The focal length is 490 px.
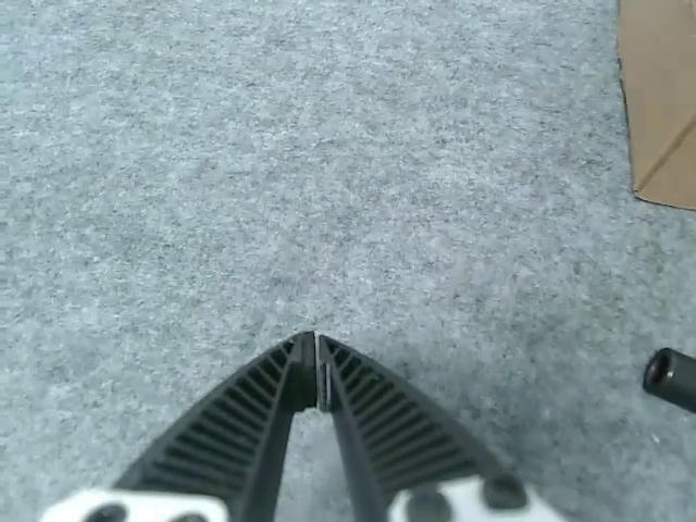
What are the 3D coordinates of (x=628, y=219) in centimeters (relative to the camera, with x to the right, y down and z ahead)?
(12.6, -1.9, 22.0)

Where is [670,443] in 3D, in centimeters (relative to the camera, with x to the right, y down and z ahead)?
(11.4, 6.4, 17.3)

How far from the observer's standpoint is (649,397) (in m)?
0.180

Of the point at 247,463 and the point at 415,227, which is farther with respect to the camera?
the point at 415,227

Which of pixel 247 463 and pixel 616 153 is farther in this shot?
pixel 616 153

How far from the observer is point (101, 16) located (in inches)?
11.22

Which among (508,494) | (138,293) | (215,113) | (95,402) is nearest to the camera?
(508,494)

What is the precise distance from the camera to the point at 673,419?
177 millimetres

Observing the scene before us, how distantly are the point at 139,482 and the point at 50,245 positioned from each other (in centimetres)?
16.3

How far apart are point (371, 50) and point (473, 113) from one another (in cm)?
7.0

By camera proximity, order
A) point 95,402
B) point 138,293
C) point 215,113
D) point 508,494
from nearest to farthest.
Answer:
point 508,494 → point 95,402 → point 138,293 → point 215,113

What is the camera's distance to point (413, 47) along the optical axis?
0.276 metres

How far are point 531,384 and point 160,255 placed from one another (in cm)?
15.6

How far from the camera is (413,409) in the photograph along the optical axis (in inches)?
3.88

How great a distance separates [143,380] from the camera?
180 millimetres

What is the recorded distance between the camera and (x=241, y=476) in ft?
0.271

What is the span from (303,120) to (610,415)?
7.28 inches

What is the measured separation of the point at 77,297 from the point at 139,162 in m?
0.070

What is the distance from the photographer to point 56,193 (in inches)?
8.69

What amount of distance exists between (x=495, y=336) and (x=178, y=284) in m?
0.128

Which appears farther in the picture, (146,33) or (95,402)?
(146,33)

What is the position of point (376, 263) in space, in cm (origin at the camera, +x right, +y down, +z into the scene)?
(1.3, 0.1, 20.6)

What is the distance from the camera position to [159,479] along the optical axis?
81mm
